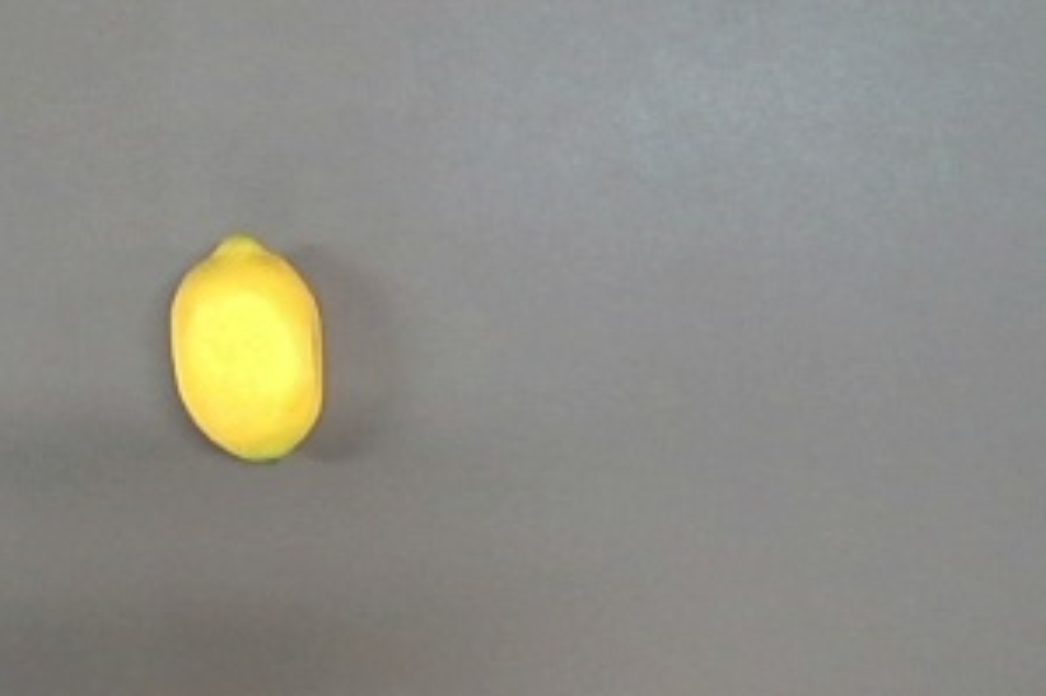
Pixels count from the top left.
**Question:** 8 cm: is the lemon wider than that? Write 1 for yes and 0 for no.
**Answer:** 0

